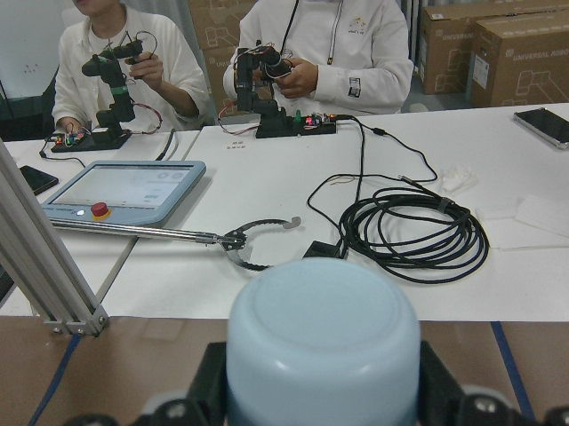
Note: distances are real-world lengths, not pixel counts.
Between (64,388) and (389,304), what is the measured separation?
0.45m

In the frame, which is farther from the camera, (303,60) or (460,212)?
(303,60)

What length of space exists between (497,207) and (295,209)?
349 millimetres

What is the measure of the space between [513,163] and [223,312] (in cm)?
61.7

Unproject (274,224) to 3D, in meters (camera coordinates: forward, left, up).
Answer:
(0.744, 0.022, -0.022)

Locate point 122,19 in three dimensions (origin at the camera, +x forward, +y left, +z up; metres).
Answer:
(1.285, 0.511, 0.603)

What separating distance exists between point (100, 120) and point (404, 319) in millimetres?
1108

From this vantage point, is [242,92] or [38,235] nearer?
[38,235]

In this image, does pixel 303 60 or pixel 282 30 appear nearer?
pixel 303 60

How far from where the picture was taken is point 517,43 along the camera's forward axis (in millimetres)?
2152

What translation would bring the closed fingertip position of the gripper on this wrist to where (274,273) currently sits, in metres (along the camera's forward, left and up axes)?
(-0.024, 0.016, 0.038)

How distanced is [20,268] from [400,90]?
108.8 centimetres

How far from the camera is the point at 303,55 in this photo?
4.082 ft

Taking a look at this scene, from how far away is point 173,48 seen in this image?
137.4 centimetres

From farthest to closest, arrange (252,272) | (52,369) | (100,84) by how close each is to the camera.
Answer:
(100,84) → (252,272) → (52,369)

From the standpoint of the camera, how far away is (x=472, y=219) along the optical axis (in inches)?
26.54

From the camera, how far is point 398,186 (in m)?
0.79

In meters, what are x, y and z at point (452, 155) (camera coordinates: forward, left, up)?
(0.848, -0.340, 0.118)

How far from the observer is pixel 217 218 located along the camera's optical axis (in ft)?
2.56

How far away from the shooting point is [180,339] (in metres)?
0.48

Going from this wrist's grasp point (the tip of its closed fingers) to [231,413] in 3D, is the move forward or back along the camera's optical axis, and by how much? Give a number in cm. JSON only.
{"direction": "back", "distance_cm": 3.2}

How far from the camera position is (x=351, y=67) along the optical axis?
1227mm

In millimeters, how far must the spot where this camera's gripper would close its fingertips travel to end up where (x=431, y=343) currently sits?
317

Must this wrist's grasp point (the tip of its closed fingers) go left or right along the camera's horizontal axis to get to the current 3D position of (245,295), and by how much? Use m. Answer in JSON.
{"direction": "left", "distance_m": 0.024}

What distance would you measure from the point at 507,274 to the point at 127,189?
2.293ft

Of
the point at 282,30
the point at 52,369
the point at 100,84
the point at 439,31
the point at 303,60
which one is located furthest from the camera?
the point at 439,31

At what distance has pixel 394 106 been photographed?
123.9 centimetres
